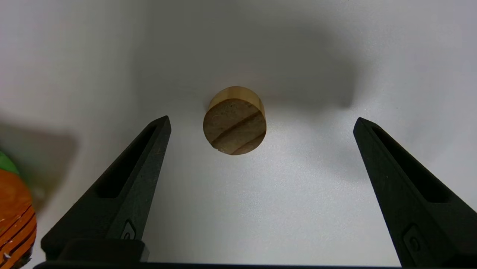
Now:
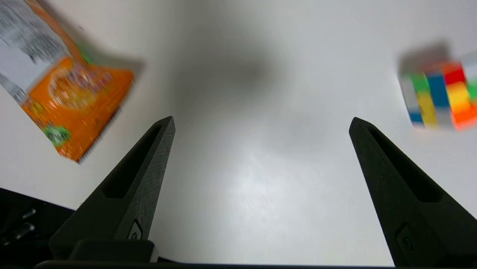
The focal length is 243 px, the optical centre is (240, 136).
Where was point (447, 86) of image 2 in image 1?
out of view
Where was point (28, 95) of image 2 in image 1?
out of view
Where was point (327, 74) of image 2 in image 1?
hidden
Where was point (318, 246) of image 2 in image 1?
out of view
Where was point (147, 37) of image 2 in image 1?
[70, 95]
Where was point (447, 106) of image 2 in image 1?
out of view
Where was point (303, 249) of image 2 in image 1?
out of view
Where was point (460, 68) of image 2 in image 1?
out of view
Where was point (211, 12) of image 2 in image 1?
[187, 52]
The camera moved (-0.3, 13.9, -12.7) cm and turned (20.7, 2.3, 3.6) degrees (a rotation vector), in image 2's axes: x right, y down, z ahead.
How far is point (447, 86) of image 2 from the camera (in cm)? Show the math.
In image 1: out of view, so can't triangulate
Depth ≈ 22.0 cm
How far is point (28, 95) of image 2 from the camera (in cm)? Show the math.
In image 1: out of view, so can't triangulate
Depth ≈ 19.9 cm
